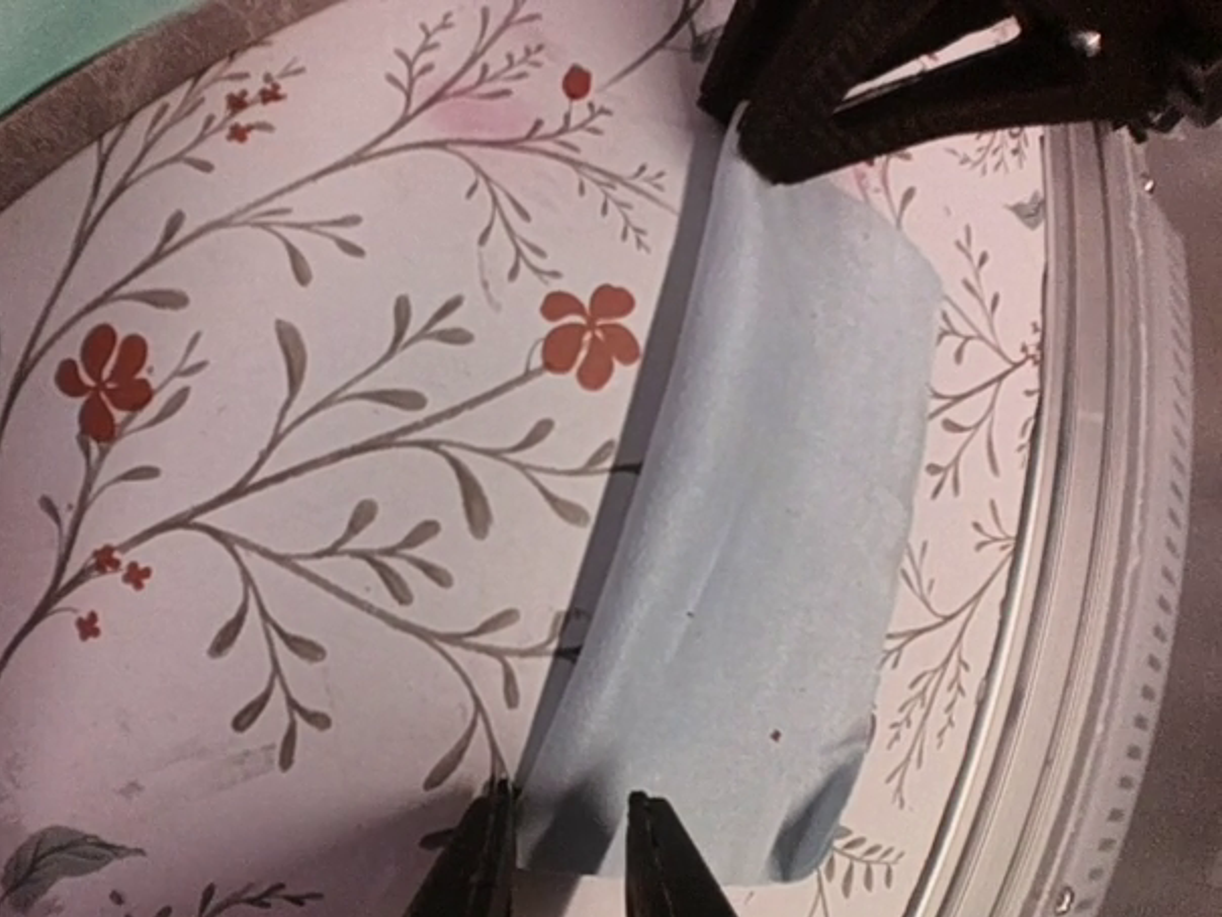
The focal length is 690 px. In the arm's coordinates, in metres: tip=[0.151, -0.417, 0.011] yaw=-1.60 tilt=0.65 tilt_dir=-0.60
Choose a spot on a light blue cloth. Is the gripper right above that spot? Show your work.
Light blue cloth: at (721, 693)
Where the gripper would land: (557, 812)
Offset right in the image: about 0.030 m
Offset up in the image: about 0.017 m
Image right, in the arm's axes = (cos(yaw), sin(yaw)) = (cos(-1.60), sin(-1.60)) = (-0.029, -1.000)
Image up, in the arm's axes = (-sin(yaw), cos(yaw)) = (1.000, -0.029)
Move = offset right * image right + offset up * image up = 0.030 * (-0.029, -1.000) + 0.017 * (1.000, -0.029) = (0.016, -0.030) m
Target = tip + move = (0.151, -0.417) + (0.016, -0.030) = (0.167, -0.447) m
Length of the move = sqrt(0.016^2 + (-0.030)^2) = 0.034 m
Lined up (within 0.02 m)? 0.034 >= 0.02, so no
